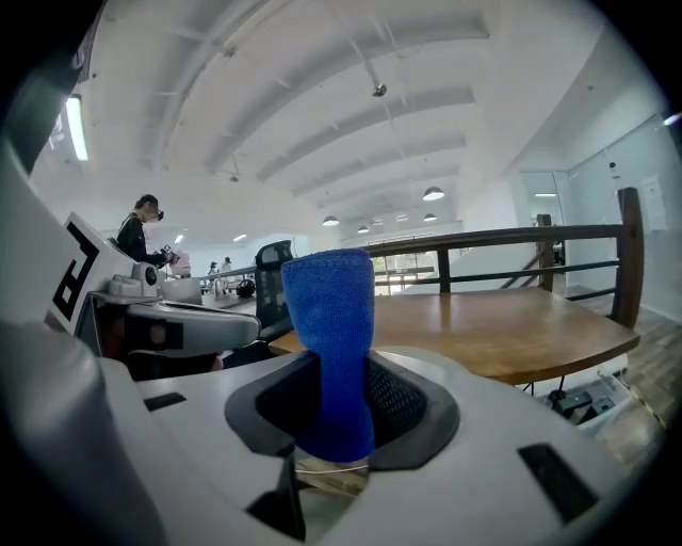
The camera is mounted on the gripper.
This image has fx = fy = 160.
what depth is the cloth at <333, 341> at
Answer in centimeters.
9.1 cm

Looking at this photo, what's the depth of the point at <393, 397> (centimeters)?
6.8 cm

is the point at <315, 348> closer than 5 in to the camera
Yes

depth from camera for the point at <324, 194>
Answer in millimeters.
5198 mm

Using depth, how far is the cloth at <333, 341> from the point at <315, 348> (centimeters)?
1.2 cm

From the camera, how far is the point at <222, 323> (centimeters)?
9.8 cm

